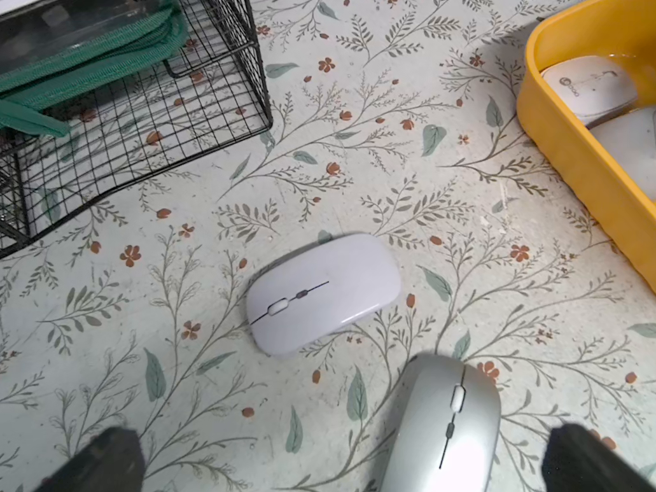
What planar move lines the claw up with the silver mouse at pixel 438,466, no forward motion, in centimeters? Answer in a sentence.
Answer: Before approaching the silver mouse at pixel 438,466, the arm must first move 5.8 cm right and 15.0 cm down.
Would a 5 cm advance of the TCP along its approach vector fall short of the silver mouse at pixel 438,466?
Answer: Yes.
